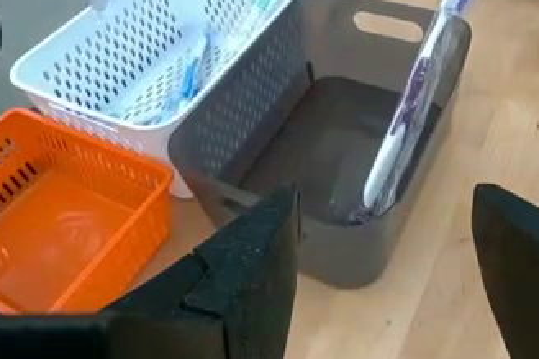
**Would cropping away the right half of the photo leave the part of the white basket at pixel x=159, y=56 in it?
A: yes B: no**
A: yes

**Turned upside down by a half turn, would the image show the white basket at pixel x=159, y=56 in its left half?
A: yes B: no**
B: no

